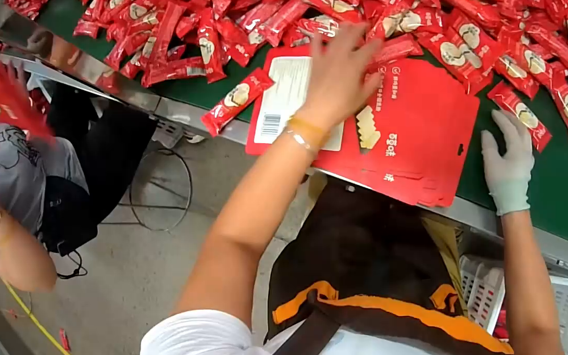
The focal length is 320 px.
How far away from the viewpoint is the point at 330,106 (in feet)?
1.321

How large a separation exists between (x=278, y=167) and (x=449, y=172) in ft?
0.868

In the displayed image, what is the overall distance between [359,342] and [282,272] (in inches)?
12.71

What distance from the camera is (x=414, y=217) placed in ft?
1.877

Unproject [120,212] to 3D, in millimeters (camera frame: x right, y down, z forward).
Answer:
(-795, 157, 1389)

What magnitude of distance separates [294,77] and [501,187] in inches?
14.79

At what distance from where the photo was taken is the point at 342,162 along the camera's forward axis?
1.638 feet

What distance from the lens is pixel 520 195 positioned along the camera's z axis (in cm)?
36.9

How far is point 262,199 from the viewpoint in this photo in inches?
15.17

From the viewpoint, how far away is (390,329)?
248 mm

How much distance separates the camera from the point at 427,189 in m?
0.448

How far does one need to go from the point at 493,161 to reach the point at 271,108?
0.362 metres

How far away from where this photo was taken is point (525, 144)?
0.364 meters

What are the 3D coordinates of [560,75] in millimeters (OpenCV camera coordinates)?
(483, -195, 391)

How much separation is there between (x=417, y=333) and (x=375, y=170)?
28.0 centimetres

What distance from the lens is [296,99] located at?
0.525 metres

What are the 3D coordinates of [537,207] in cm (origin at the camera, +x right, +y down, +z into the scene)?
(42.0, 4.7, 41.1)
